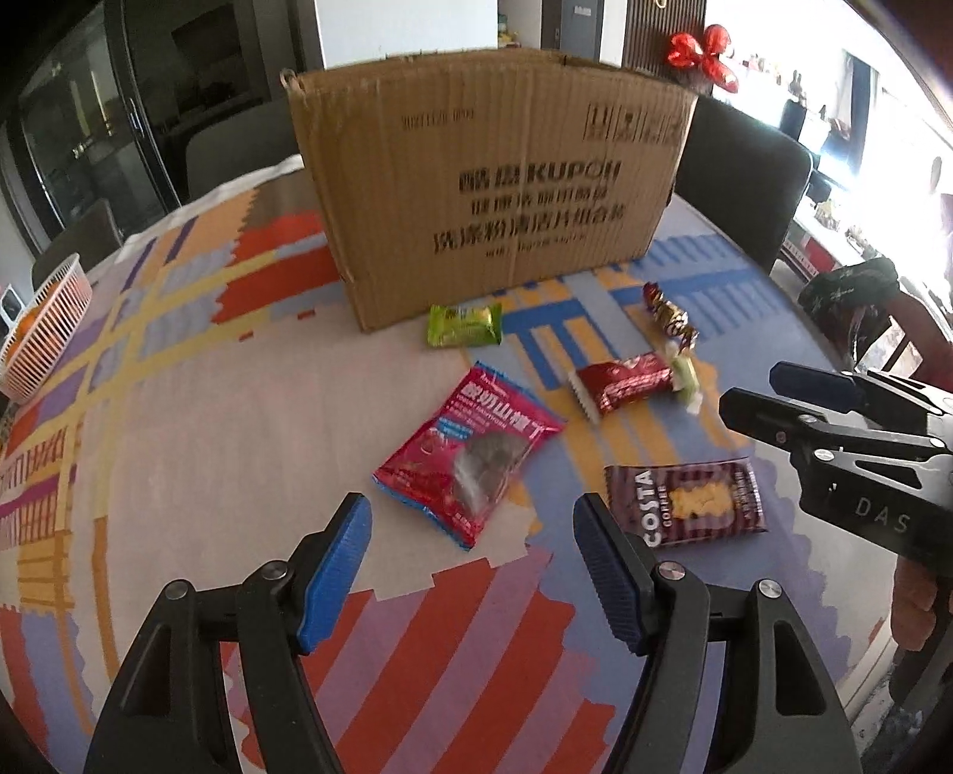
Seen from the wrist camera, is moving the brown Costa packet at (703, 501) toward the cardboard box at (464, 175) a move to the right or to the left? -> Left
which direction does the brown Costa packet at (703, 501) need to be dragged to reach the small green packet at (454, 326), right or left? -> Left
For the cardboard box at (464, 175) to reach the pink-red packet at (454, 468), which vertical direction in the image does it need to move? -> Down
